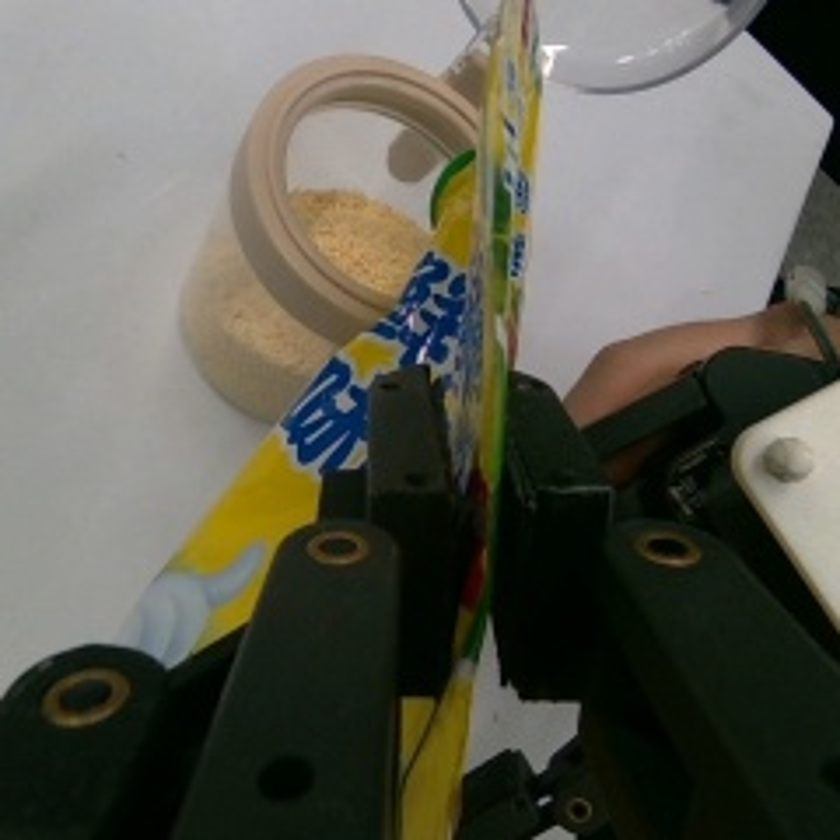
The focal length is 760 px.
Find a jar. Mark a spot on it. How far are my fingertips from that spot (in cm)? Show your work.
Where the fingertips would meet: pixel (445, 433), depth ≈ 11.2 cm
Jar: pixel (288, 232), depth ≈ 17.6 cm
Forward = object depth - fingertip depth = 17.6 - 11.2 = 6.4 cm
Right of the fingertips ≈ -3.1 cm
Down from the fingertips ≈ -4.5 cm
Straight-line distance = √(forward² + right² + down²) = √(6.4² + (-3.1)² + (-4.5)²) = 8.4 cm
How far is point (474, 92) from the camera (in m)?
0.211
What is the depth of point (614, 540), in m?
0.076
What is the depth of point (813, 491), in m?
0.115
